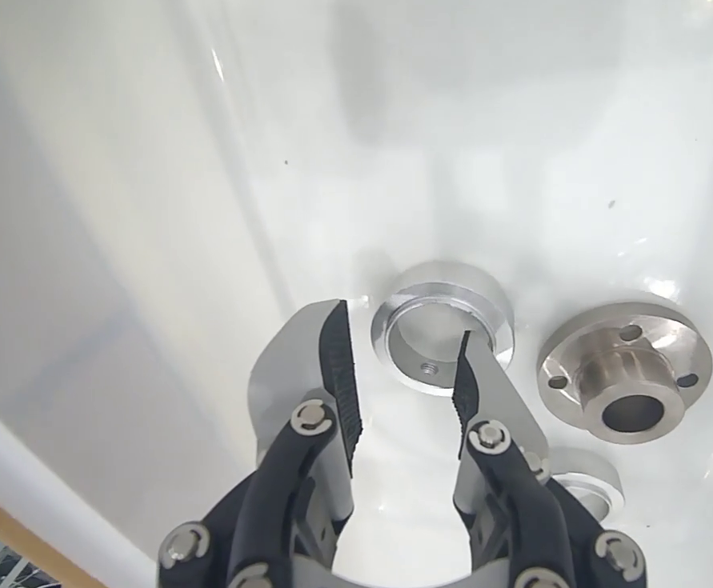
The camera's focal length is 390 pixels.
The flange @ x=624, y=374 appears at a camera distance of 10 cm.
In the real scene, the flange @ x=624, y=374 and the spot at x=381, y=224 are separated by 9 cm, point to point.
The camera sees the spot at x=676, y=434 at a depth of 13 cm.
